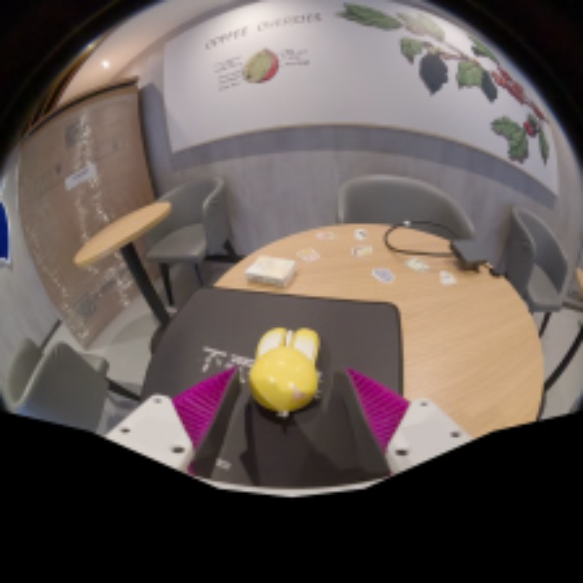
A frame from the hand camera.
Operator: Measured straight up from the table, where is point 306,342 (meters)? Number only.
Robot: 0.032
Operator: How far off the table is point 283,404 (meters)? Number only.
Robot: 0.029
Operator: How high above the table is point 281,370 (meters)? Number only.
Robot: 0.046
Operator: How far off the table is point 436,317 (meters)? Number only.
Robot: 0.000
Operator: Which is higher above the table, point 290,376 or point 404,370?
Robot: point 290,376
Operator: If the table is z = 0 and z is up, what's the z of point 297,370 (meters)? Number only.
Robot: 0.043
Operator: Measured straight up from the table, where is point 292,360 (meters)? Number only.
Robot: 0.045
